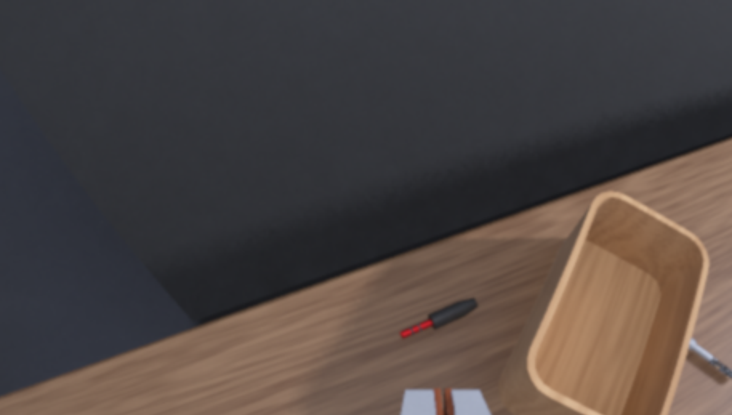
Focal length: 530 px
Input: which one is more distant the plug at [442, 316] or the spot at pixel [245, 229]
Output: The spot at pixel [245, 229]
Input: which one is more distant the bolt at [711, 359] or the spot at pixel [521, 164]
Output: The spot at pixel [521, 164]
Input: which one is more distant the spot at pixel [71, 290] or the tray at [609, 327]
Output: The spot at pixel [71, 290]
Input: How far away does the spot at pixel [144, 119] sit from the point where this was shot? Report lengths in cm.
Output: 51.9 centimetres
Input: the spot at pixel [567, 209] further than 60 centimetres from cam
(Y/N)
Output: N
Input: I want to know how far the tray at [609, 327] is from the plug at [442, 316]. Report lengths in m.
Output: 0.076 metres
